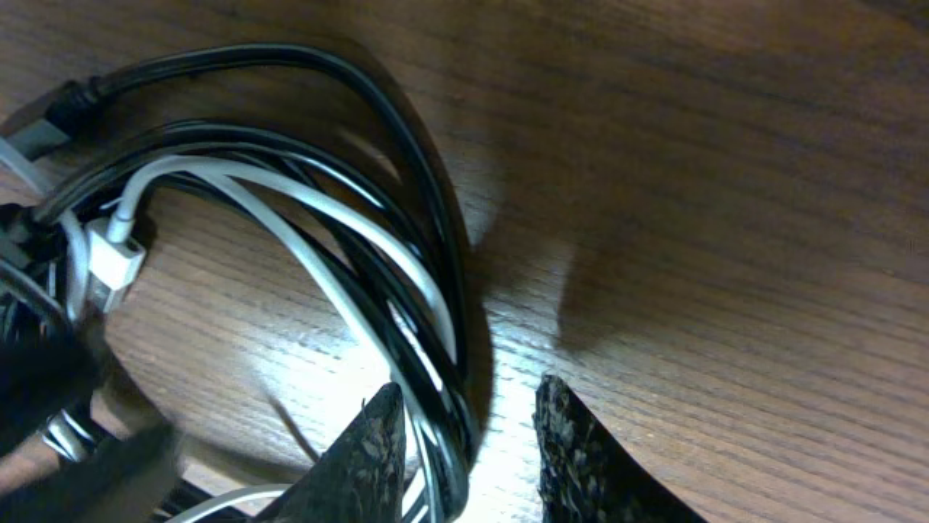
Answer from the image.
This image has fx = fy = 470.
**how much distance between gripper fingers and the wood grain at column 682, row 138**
around 7.2 cm

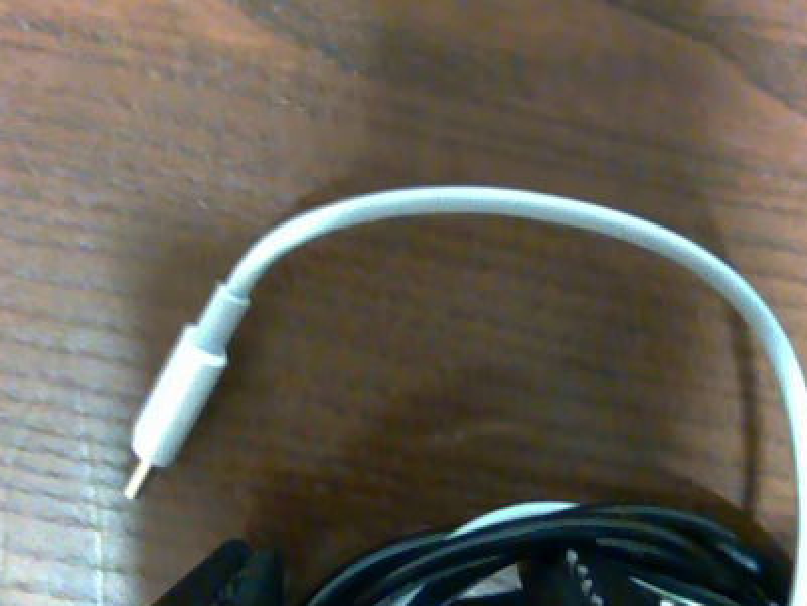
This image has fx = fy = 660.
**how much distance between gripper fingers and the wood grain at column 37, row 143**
around 7.9 cm

